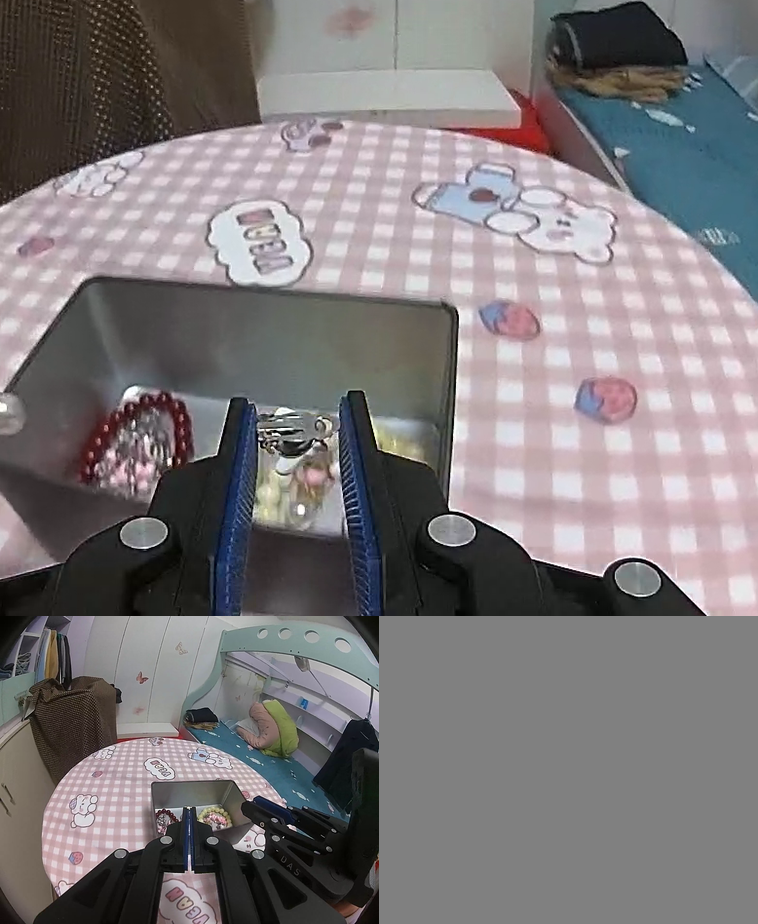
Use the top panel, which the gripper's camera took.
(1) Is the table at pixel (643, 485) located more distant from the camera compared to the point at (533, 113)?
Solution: Nope
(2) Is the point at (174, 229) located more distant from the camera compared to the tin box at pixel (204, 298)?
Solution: Yep
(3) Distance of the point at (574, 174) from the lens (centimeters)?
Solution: The distance between the lens and the point at (574, 174) is 42.2 centimeters.
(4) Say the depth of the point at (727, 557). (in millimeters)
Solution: The point at (727, 557) appears at a camera distance of 196 millimeters.
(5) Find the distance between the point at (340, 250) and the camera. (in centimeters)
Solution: The point at (340, 250) is at a depth of 35.1 centimeters.
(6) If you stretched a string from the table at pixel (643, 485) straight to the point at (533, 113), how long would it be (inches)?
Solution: From the table at pixel (643, 485) to the point at (533, 113) it is 55.6 inches.
